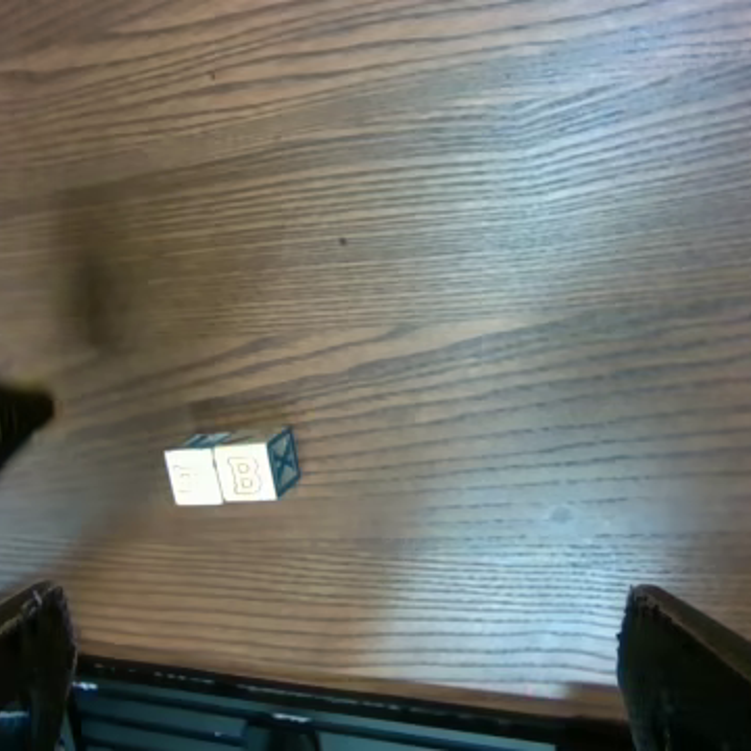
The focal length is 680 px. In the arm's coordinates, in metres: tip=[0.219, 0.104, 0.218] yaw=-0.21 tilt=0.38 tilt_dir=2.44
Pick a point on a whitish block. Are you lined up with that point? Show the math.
Whitish block: pixel (257, 451)
Going straight down, the gripper lands at: (513, 331)
Error right in the picture ≈ -0.115 m
Error up in the picture ≈ -0.062 m
Picture right, in the arm's axes = (cos(yaw), sin(yaw)) = (cos(-0.21), sin(-0.21)) = (0.978, -0.208)
Picture up, in the arm's axes = (-sin(yaw), cos(yaw)) = (0.208, 0.978)
Move = error right * picture right + error up * picture up = -0.115 * (0.978, -0.208) + (-0.062) * (0.208, 0.978) = (-0.125, -0.037) m
New position = tip + move = (0.219, 0.104) + (-0.125, -0.037) = (0.094, 0.067) m
Length of the move = sqrt((-0.125)^2 + (-0.037)^2) = 0.130 m
Lined up (within 0.02 m)? 0.130 >= 0.02, so no
